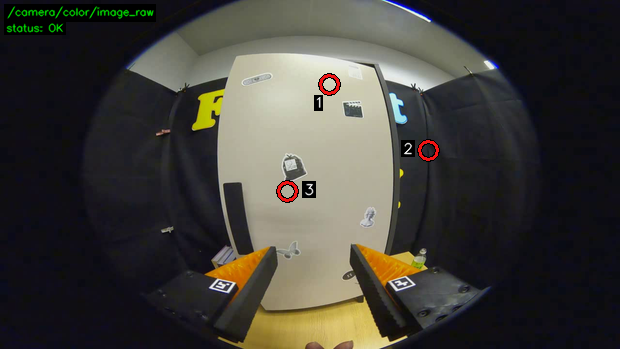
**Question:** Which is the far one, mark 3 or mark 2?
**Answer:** mark 2

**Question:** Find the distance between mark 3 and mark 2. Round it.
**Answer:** 110 centimeters

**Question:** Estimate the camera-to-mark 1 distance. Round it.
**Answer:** 28 centimeters

